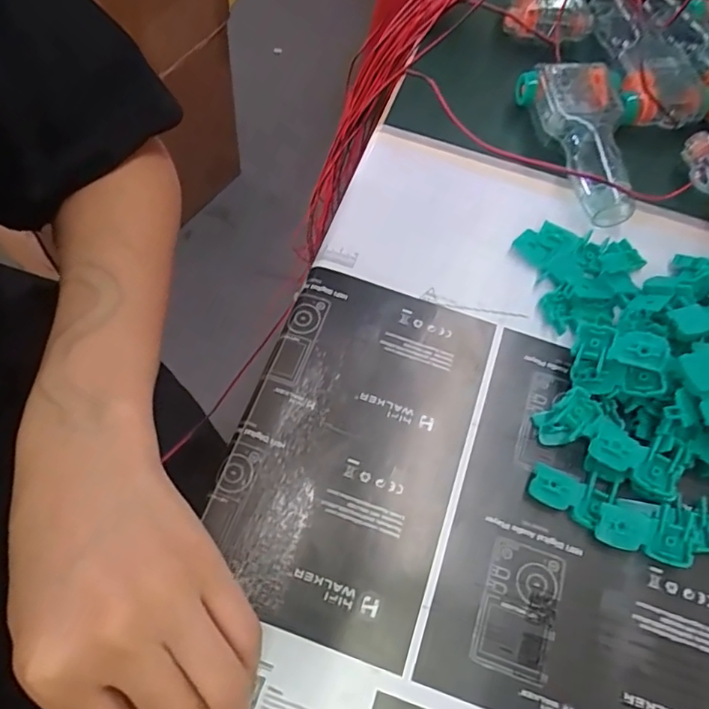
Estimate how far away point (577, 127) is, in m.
0.34
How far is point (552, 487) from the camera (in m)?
0.27
